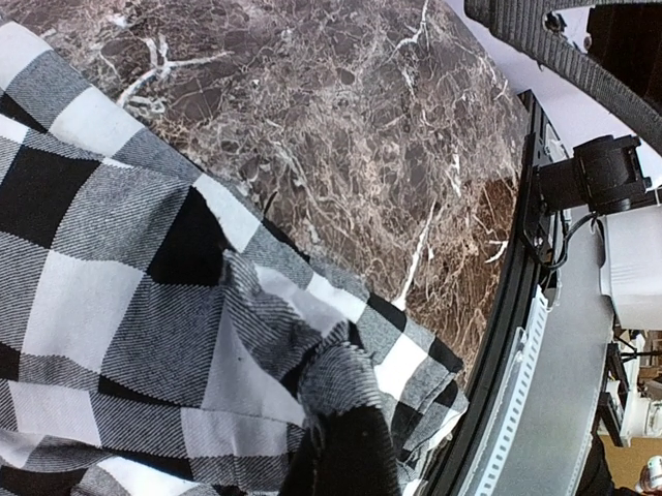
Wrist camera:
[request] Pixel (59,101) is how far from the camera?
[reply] About 12 cm
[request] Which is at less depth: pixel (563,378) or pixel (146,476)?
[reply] Pixel (146,476)
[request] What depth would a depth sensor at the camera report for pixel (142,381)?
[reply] About 10 cm
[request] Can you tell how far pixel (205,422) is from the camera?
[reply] About 10 cm
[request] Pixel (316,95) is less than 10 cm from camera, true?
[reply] Nope
